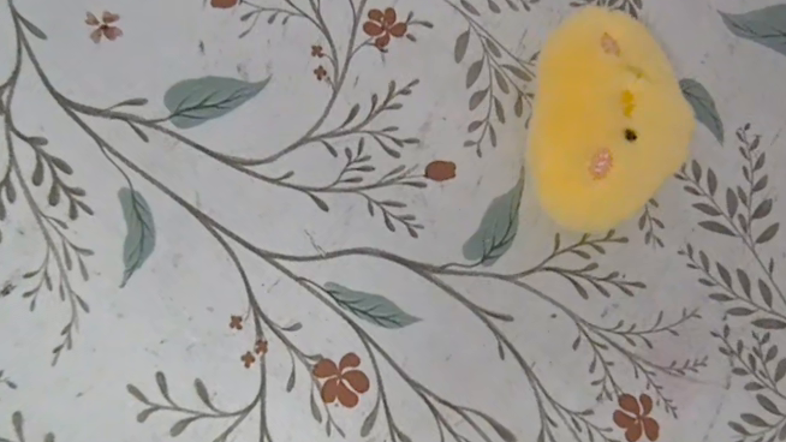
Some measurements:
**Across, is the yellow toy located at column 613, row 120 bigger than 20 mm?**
Yep

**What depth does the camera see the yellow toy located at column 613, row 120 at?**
8.9 in

